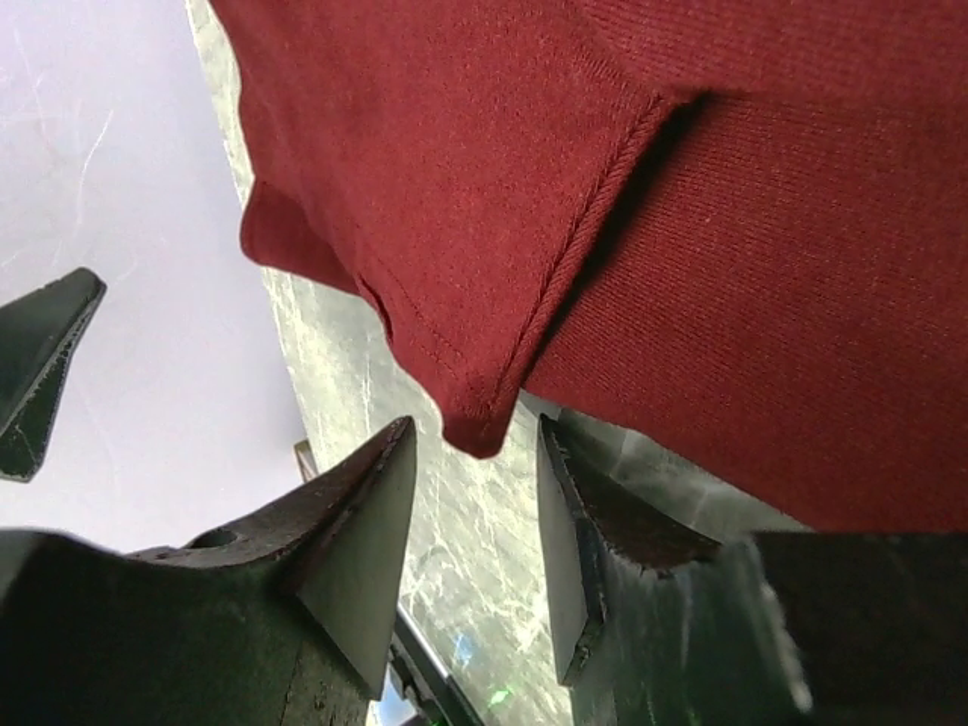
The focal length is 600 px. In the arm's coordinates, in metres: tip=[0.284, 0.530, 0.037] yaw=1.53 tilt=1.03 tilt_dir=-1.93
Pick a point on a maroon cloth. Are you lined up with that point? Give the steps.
Maroon cloth: at (670, 218)
Spot straight below the gripper: (475, 433)
Offset right in the picture ~ 0.041 m
Offset up in the picture ~ 0.068 m
Picture right, in the arm's axes = (cos(yaw), sin(yaw)) = (cos(1.53), sin(1.53)) = (0.041, 0.999)
Picture up, in the arm's axes = (-sin(yaw), cos(yaw)) = (-0.999, 0.041)
Move = offset right * picture right + offset up * picture up = 0.041 * (0.041, 0.999) + 0.068 * (-0.999, 0.041) = (-0.066, 0.044) m
New position = tip + move = (0.284, 0.530) + (-0.066, 0.044) = (0.218, 0.574) m
Distance to move = sqrt((-0.066)**2 + 0.044**2) = 0.079 m
Lined up (within 0.02 m)? 0.079 >= 0.02, so no
